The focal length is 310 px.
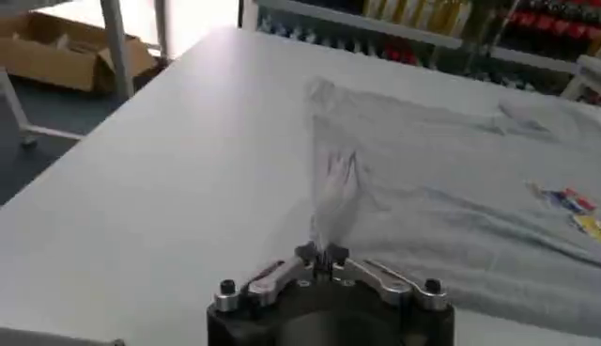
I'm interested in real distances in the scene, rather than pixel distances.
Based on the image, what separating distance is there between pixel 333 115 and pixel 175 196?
9.22 inches

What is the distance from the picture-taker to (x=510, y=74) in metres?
1.488

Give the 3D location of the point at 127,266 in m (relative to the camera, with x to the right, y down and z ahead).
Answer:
(-0.113, 0.058, 0.199)

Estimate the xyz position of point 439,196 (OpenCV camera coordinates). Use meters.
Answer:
(0.137, 0.019, 0.308)

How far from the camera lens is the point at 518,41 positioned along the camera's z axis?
1306 mm

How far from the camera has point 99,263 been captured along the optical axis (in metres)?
0.197

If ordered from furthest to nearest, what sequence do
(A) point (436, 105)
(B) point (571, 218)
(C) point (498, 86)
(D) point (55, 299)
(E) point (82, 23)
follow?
(E) point (82, 23), (C) point (498, 86), (A) point (436, 105), (B) point (571, 218), (D) point (55, 299)

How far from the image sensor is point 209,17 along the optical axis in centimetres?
188.7

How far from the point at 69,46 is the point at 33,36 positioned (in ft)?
0.850

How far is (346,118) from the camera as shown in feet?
1.325

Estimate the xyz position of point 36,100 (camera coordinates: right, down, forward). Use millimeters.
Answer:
(-1356, -393, 1572)

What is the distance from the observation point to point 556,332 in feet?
0.717

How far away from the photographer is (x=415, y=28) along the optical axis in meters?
1.285

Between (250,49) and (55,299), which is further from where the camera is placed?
(250,49)

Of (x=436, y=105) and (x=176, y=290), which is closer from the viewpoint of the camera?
(x=176, y=290)

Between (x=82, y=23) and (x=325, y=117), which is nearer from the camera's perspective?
(x=325, y=117)

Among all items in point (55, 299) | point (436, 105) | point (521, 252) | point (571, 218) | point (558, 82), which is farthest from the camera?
point (558, 82)

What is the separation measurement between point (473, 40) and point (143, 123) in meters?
1.339

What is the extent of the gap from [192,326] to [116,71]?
1155 millimetres

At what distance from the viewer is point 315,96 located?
1.447 ft

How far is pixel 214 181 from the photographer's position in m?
0.274

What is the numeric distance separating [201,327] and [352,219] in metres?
0.136

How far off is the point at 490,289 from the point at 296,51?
505mm
